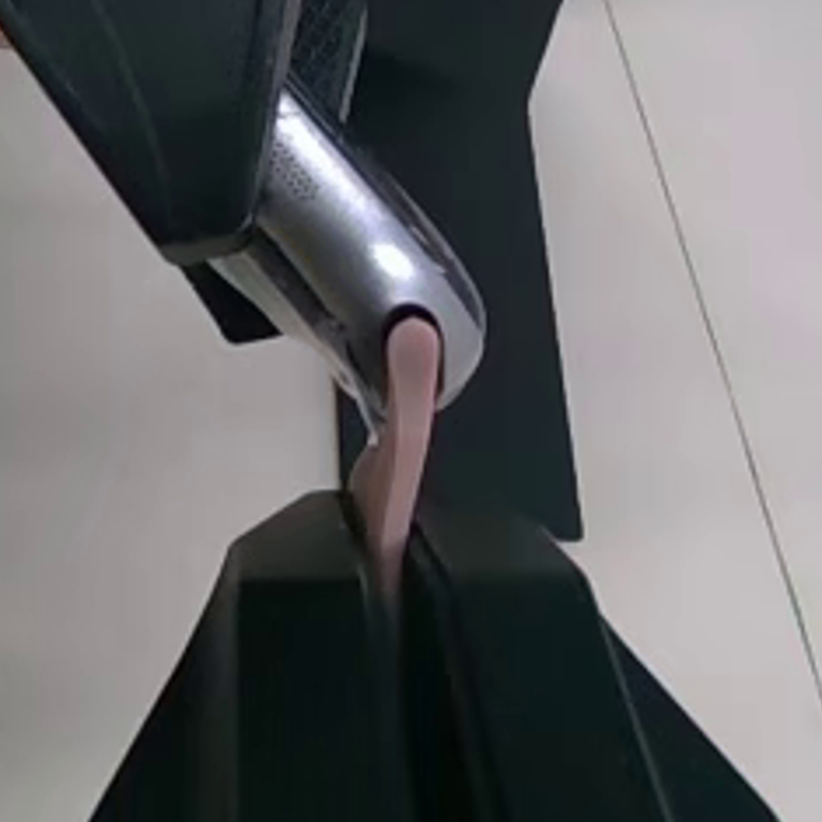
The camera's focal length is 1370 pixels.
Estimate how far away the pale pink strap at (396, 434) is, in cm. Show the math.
Real span ≈ 1.4 cm
Edges: (371, 552), (421, 320)
Span in pixels = sqrt((421 - 371)^2 + (552 - 320)^2) = 237 px
Distance = focal length * real span / span in pixels = 1370 * 1.4 / 237 = 8.1 cm
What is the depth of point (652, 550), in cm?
26.8
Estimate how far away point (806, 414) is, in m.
0.311
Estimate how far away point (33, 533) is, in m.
0.187
